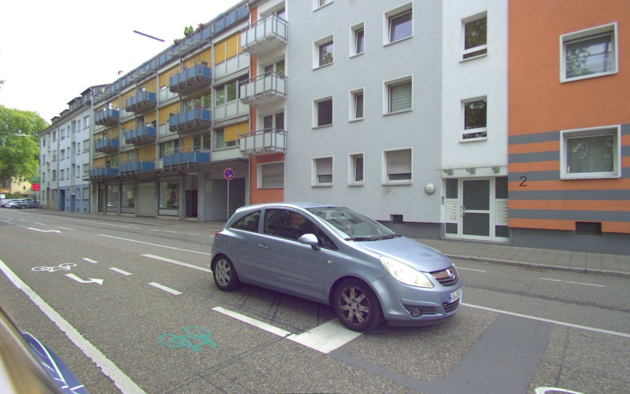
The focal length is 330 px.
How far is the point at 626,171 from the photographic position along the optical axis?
8.56m

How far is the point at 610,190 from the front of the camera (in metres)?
8.76

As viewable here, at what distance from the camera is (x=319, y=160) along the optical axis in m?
15.7

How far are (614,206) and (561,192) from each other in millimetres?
1192

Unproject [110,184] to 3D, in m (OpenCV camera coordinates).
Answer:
(-20.62, -1.11, 33.80)

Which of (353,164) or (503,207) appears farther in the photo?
(353,164)

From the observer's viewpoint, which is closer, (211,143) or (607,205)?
(607,205)

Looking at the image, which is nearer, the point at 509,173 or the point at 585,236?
the point at 585,236

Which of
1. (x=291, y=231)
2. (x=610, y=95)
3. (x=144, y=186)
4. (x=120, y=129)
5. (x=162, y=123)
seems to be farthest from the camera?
(x=120, y=129)

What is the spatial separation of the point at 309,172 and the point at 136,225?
1238 cm

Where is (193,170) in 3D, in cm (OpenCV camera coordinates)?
(-823, -173, 2305)

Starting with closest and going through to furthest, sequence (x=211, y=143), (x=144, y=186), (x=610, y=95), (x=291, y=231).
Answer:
1. (x=291, y=231)
2. (x=610, y=95)
3. (x=211, y=143)
4. (x=144, y=186)

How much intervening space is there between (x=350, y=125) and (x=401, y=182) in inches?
136

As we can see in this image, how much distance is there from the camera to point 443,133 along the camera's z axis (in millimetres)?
11703

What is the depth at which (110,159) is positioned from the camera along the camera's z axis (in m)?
33.8

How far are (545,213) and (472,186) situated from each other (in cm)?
230

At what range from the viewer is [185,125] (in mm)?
21822

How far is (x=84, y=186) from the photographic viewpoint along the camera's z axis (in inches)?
1540

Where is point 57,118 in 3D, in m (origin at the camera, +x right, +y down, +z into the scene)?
(-41.34, -12.42, 53.66)

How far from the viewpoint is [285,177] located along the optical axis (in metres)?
16.7

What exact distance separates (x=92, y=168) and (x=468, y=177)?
3984 cm

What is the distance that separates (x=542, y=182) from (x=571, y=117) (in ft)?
6.24

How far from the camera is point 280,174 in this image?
687 inches
